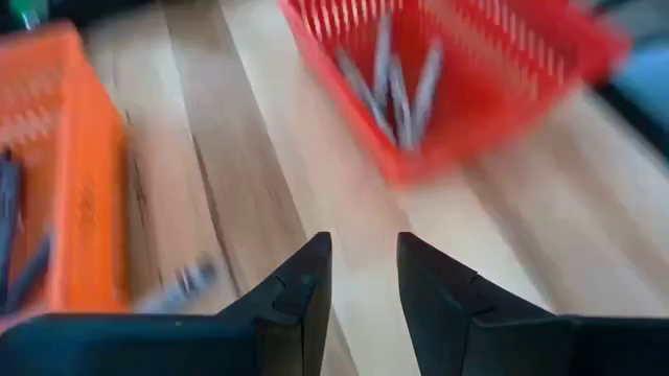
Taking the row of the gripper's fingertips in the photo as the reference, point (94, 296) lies below it.
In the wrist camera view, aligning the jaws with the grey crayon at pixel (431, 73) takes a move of 46 mm to the right and 52 mm up.
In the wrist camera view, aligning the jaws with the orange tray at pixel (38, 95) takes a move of 178 mm to the left and 41 mm up.
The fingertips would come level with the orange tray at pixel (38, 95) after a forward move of 97 mm.
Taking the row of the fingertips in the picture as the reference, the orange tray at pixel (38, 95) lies above it.
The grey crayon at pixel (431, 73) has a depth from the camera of 203 mm.
